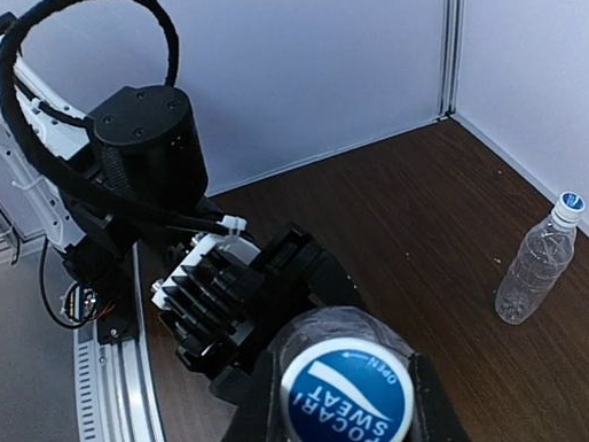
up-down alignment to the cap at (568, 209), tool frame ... 3.4 inches down
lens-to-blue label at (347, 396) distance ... 2.6 inches
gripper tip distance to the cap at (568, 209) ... 13.2 inches
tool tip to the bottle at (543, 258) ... 14.0 inches
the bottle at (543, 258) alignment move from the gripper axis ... 8.5 inches to the right; 6.0 inches down
